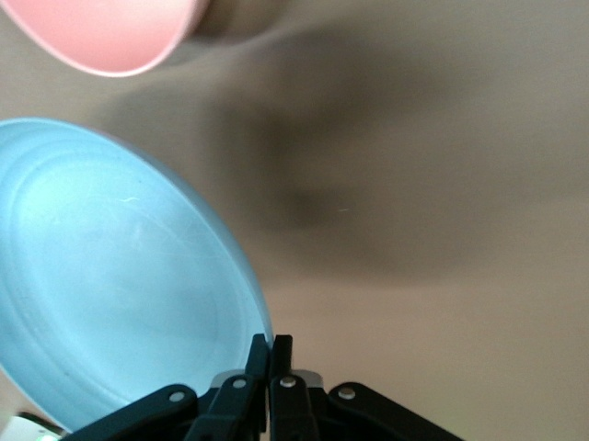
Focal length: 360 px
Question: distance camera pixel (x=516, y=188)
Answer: ~228 millimetres

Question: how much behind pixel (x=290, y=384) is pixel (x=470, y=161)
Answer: ~112 millimetres

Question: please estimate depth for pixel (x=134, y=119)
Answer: ~286 millimetres

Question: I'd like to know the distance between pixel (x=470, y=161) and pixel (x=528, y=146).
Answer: ~32 millimetres

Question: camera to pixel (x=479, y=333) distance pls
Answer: ~305 millimetres

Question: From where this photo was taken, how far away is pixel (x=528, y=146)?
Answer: ~212 millimetres

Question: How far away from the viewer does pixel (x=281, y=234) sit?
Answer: ~309 millimetres

